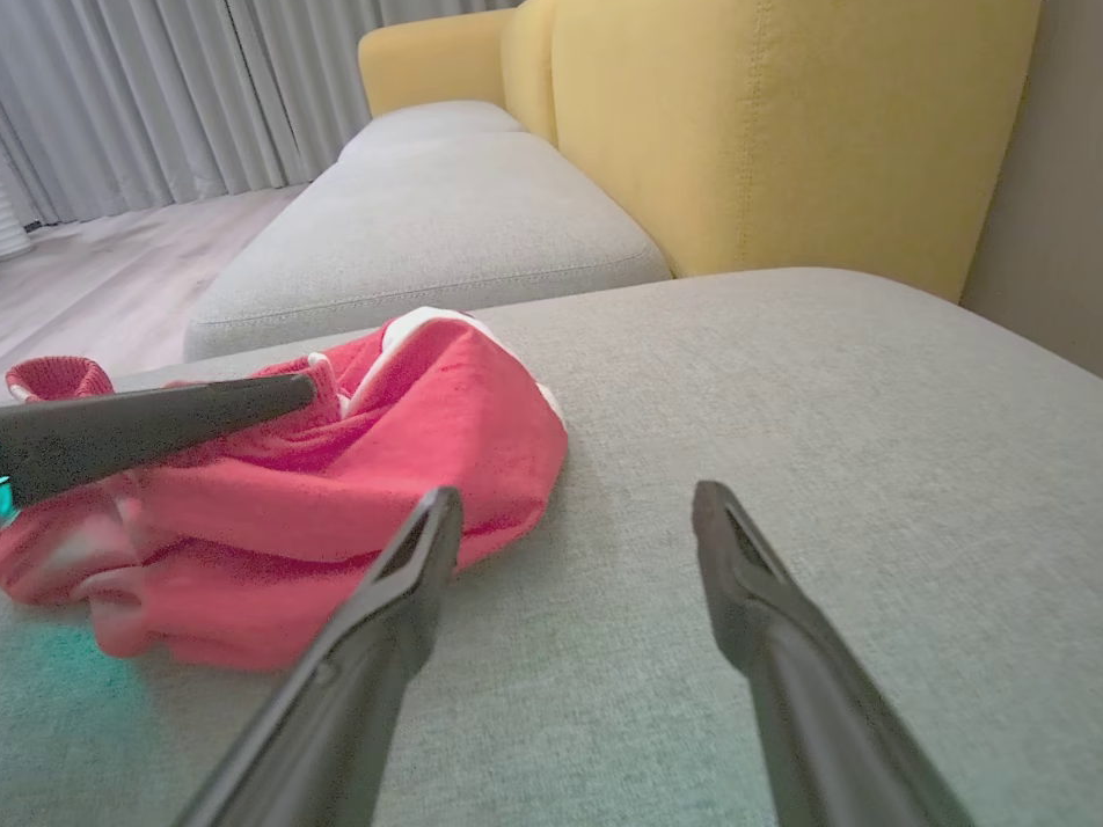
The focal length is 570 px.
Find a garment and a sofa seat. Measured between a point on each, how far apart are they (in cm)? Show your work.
Garment: at (214, 547), depth ≈ 17.2 cm
Sofa seat: at (452, 220), depth ≈ 69.5 cm
Offset across the image ≈ 31.8 cm
Depth offset = 69.5 - 17.2 = 52.3 cm
Straight-line distance = √(offset across the image² + depth offset²) = √(31.8² + 52.3²) = 61.2 cm
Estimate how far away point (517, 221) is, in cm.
68.3
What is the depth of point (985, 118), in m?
0.525
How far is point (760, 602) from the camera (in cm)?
7.7
